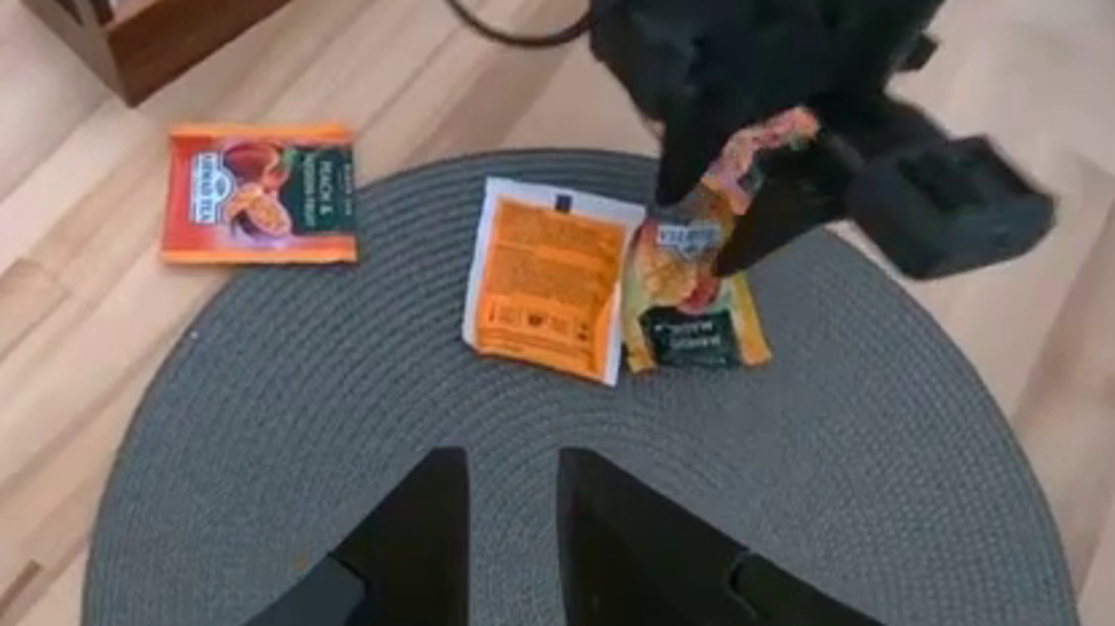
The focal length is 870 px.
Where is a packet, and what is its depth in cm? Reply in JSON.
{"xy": [259, 181], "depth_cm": 35.7}
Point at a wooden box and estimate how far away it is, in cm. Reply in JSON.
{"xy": [141, 38], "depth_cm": 34.0}
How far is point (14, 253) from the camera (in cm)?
33.9
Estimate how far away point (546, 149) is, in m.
0.383
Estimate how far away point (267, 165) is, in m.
0.360
